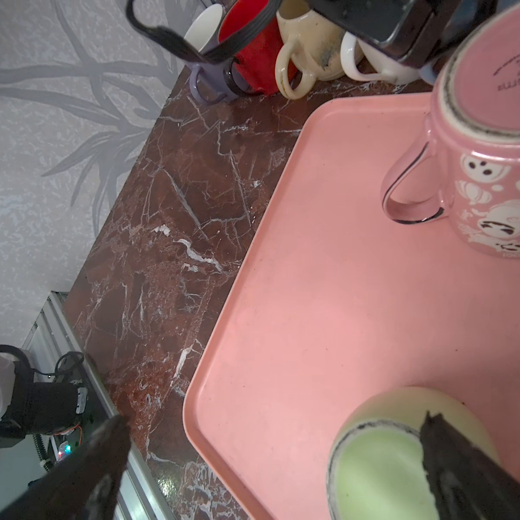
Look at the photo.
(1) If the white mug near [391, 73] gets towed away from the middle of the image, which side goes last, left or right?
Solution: Left
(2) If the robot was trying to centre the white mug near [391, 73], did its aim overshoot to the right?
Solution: No
